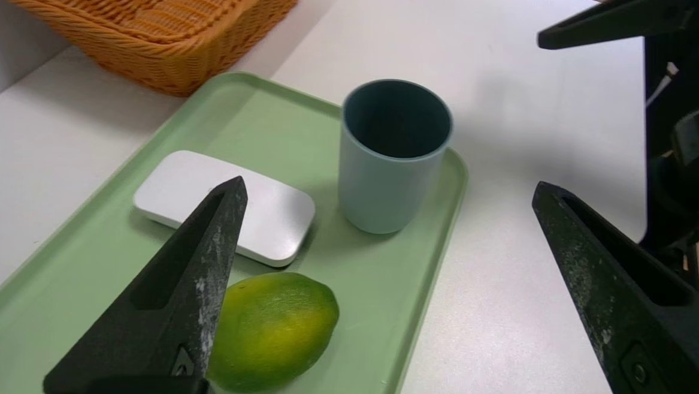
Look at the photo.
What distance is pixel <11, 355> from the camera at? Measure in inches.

About 9.6 in from the camera.

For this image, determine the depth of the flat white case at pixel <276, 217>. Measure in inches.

The depth is 11.1 in.

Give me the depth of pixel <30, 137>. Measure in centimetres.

Looks like 34.7 cm.

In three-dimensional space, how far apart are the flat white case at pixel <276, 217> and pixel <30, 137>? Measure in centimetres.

I get 24.7 cm.

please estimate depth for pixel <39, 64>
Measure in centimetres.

I'd say 39.5 cm.

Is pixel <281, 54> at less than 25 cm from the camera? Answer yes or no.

no

